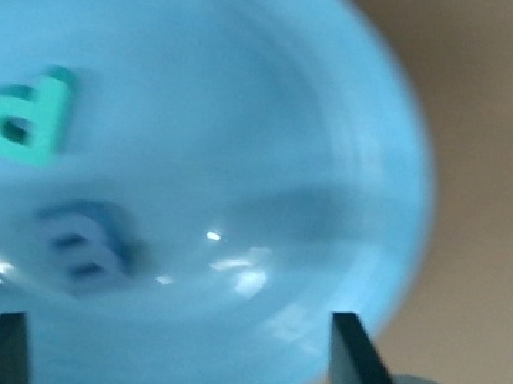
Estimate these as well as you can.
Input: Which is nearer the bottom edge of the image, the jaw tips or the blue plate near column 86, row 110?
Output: the jaw tips
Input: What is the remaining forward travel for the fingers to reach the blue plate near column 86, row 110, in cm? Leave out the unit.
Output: 0.9
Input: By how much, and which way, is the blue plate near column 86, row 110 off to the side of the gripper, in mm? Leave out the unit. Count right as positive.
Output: -29
